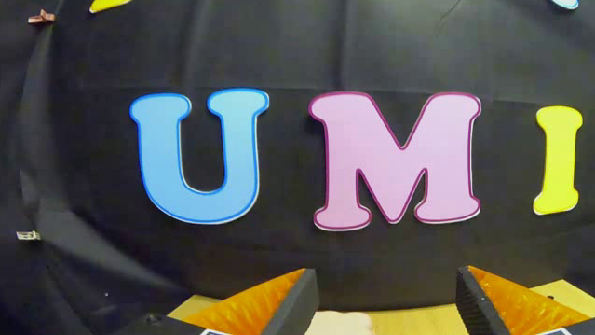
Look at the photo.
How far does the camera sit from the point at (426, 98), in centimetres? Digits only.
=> 57.6
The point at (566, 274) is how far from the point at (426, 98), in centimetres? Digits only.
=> 72.8
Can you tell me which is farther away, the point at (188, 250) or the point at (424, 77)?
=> point at (188, 250)
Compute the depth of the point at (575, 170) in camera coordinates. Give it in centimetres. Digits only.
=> 51.8
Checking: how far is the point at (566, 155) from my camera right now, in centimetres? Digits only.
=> 51.7
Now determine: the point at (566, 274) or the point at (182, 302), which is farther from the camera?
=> point at (182, 302)
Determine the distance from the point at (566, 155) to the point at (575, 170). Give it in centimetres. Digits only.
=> 6.2
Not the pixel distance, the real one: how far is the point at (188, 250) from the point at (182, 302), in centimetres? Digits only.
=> 25.7
